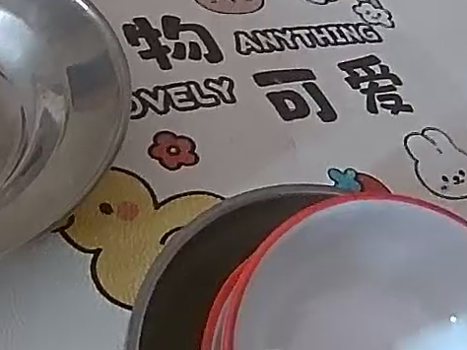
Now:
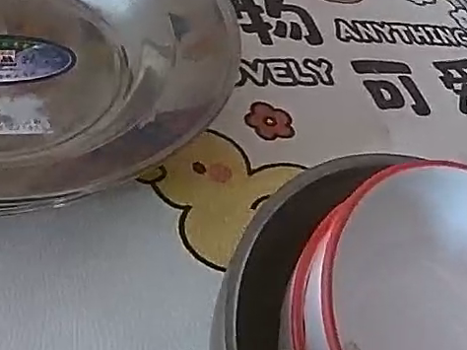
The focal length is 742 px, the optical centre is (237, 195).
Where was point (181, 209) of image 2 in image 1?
[92, 253]
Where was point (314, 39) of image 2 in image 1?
[214, 57]
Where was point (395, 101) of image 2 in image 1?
[300, 110]
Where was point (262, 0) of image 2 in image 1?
[159, 22]
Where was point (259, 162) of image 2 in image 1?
[165, 194]
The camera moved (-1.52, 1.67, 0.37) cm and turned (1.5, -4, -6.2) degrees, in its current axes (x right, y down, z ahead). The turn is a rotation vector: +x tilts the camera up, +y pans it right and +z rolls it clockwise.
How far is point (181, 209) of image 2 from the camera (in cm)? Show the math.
Same point in image 1: (92, 253)
Lens distortion: small
Corrected for the turn = (92, 253) rotated by (-1.5, 4, 6.2) degrees = (138, 259)
Disparity in y = 259 - 209 = 50 px
Pixels from centre = 259 - 195 = 64 px
Depth = (focal length * move down - pixels from centre * move ahead) / disparity = (742 * 1.67 - 64 * 0.37) / 50 = (1239.14 - 23.68) / 50 = 1215.46 / 50 = 24.3 cm
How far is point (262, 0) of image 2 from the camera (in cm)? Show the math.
Same point in image 1: (159, 22)
Lens distortion: too large to triangulate
Estimated depth ≈ 32.2 cm
